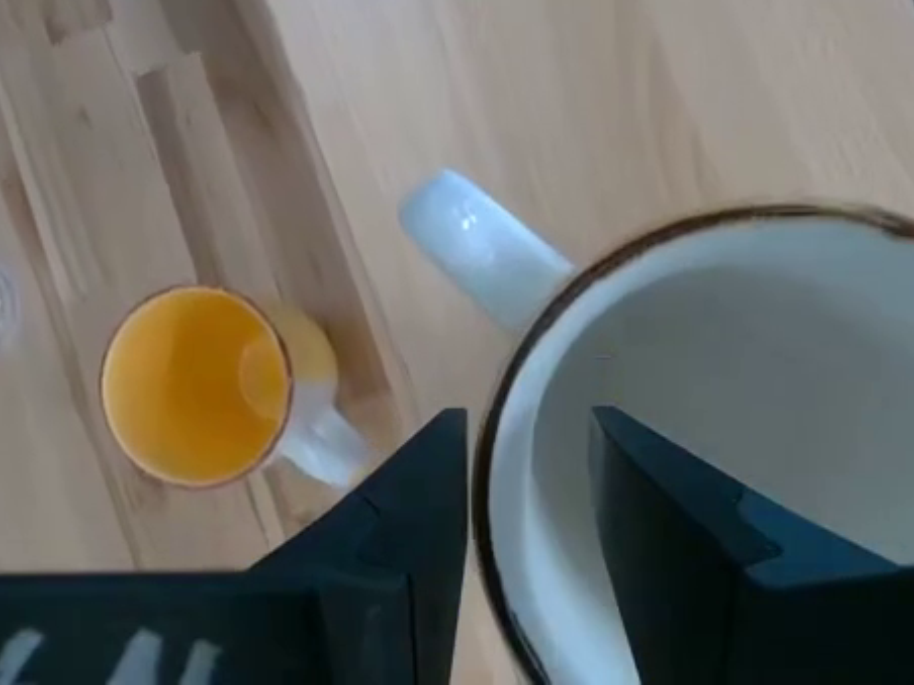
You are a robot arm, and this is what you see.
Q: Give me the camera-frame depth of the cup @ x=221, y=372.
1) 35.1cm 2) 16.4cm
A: 1
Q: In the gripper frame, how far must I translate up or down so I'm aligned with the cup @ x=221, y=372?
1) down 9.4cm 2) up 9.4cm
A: 1
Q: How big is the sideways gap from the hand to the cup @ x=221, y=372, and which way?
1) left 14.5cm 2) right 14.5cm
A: 1
